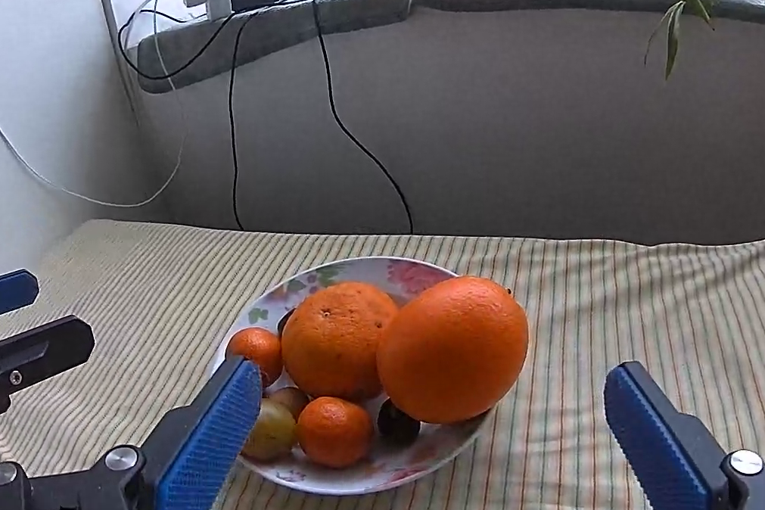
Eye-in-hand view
Question: If the image is turned a quarter turn clockwise, does the fruit seen at (452, 351) end up higher or lower than the small orange seen at (334, 433)?
Answer: lower

Question: Reading across the image the way English is read, which one comes later, the small orange seen at (334, 433) or the fruit seen at (452, 351)?
Answer: the fruit

Question: If your backpack had only a little room left, which would be easier to squeeze in: the fruit seen at (452, 351) or the small orange seen at (334, 433)?
Answer: the small orange

Question: If a list named the small orange seen at (334, 433) as the bulky one and the fruit seen at (452, 351) as the compact one, would the list contain an error?
Answer: yes

